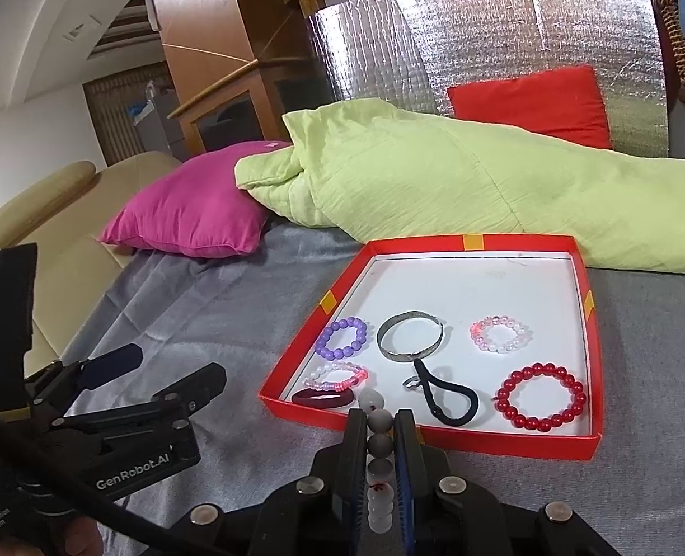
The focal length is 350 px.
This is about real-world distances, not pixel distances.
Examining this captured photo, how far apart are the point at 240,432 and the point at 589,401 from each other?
0.282 m

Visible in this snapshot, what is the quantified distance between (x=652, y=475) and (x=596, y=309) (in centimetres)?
17.7

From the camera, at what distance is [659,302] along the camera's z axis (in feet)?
0.765

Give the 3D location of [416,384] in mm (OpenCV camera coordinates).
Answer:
(57, 82, 252)

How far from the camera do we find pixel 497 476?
16.8 cm

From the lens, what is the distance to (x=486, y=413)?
0.209 metres

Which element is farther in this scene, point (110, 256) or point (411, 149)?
point (110, 256)

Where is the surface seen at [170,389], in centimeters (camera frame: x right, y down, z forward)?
(-8.7, 5.2, 15.0)

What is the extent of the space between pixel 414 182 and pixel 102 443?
40.0 centimetres

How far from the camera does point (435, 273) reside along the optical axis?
0.386 metres

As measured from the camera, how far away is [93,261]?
0.647 metres

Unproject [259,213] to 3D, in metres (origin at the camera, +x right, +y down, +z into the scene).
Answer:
(-0.150, -0.119, 0.607)

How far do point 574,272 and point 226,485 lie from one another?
0.390m

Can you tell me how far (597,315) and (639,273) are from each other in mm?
108

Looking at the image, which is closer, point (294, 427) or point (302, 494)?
point (302, 494)

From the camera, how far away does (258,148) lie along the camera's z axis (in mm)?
714

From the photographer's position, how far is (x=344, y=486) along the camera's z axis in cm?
7.2

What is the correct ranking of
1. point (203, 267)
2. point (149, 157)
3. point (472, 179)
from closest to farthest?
point (472, 179), point (203, 267), point (149, 157)

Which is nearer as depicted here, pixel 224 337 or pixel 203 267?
pixel 224 337

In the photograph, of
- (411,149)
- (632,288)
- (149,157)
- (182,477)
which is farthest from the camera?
(149,157)

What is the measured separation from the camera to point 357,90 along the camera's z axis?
948mm

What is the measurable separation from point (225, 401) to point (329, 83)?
39.41 inches

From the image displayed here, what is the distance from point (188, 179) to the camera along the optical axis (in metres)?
0.649
